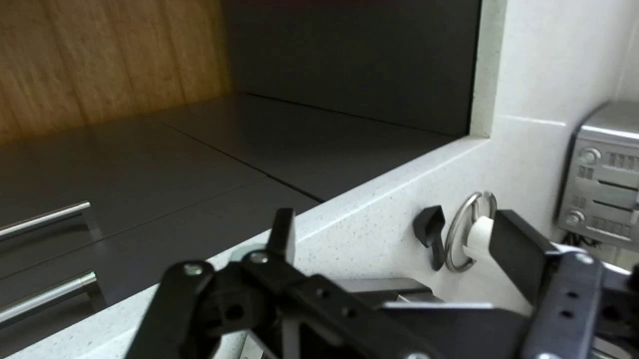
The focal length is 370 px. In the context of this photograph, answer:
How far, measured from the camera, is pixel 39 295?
0.280m

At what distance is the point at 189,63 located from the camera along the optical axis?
1091mm

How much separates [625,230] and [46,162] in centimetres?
112.9

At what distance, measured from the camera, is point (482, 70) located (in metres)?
0.508

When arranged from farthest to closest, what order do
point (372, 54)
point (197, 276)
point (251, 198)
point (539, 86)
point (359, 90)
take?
1. point (359, 90)
2. point (372, 54)
3. point (539, 86)
4. point (251, 198)
5. point (197, 276)

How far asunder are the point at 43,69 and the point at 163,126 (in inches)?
13.81

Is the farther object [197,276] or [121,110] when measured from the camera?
[121,110]

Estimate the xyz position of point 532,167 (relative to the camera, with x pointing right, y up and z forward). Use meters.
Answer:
(0.382, 0.024, 0.667)

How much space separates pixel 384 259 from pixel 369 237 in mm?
51

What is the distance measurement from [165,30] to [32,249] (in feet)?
2.670

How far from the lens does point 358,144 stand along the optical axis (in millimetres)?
600

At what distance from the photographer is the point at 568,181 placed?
785 millimetres

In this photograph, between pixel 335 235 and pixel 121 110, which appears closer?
pixel 335 235

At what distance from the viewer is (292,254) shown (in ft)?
0.483

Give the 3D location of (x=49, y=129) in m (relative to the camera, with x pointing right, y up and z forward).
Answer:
(-0.688, 0.129, 0.925)

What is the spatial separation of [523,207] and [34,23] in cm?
114.2

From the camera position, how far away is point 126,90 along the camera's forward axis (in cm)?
100.8

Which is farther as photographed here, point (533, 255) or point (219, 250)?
point (219, 250)

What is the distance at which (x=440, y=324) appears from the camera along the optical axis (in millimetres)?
89

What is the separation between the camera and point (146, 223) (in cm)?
43.4

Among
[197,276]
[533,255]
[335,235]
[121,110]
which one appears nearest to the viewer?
[197,276]

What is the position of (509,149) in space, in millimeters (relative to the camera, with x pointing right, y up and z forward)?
(297, 50, 581)

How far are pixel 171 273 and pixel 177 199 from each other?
404mm
